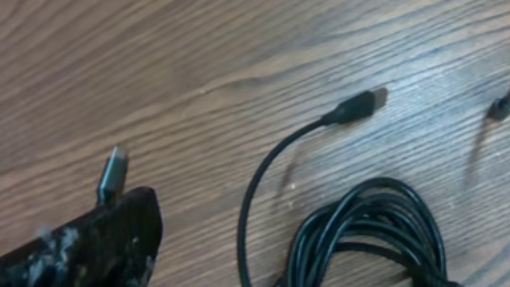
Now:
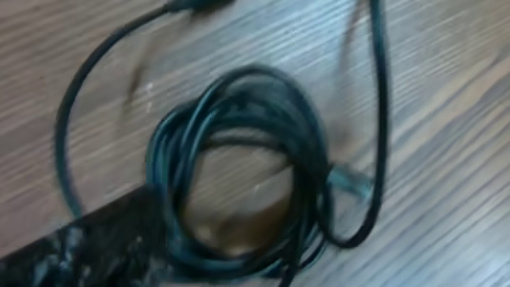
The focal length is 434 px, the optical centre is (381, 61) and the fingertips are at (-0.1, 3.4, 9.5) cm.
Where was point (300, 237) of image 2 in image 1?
out of view
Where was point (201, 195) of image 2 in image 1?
out of view
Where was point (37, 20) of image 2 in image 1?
[216, 120]
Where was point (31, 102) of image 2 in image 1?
[203, 188]
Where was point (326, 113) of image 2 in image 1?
[446, 229]
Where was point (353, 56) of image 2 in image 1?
[476, 176]
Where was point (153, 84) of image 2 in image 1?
[296, 184]
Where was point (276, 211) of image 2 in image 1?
out of view
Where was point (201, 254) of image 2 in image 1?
out of view
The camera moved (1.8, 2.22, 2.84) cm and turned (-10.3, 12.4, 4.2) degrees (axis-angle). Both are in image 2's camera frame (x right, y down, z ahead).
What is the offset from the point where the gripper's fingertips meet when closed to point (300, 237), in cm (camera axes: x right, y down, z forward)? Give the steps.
Match in image 1: out of view, so can't triangulate
Depth by eye ≈ 23.3 cm
Right of the camera = (x - centre x) · depth / focal length = (300 - 381) · 23.3 / 434 = -4.3 cm
Down from the camera = (y - centre y) · depth / focal length = (237 - 61) · 23.3 / 434 = 9.4 cm
Offset = (right, down, depth) - fingertips = (-4.3, 9.4, 23.3) - (-0.1, 3.4, 9.5) = (-4.2, 6.0, 13.8) cm
Between the fingers? no
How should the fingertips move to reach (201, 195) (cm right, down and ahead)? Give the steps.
Match in image 1: out of view, so can't triangulate
Depth by eye ≈ 23.4 cm
Right of the camera = (x - centre x) · depth / focal length = (201 - 381) · 23.4 / 434 = -9.7 cm
Down from the camera = (y - centre y) · depth / focal length = (195 - 61) · 23.4 / 434 = 7.2 cm
Offset = (right, down, depth) - fingertips = (-9.7, 7.2, 23.4) - (-0.1, 3.4, 9.5) = (-9.6, 3.8, 13.9) cm
Between the fingers? no
